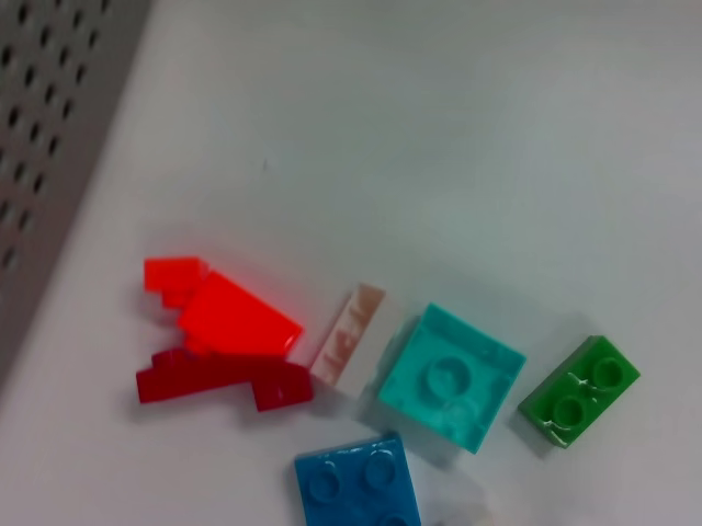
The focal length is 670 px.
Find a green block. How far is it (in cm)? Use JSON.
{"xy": [578, 391], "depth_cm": 19.3}
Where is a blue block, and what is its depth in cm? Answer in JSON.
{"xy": [358, 489], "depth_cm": 18.7}
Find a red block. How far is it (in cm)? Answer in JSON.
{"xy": [219, 319], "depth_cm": 18.9}
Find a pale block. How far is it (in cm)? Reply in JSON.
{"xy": [348, 336], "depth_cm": 19.6}
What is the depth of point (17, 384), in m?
0.200
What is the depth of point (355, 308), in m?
0.200
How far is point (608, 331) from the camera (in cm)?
20.4
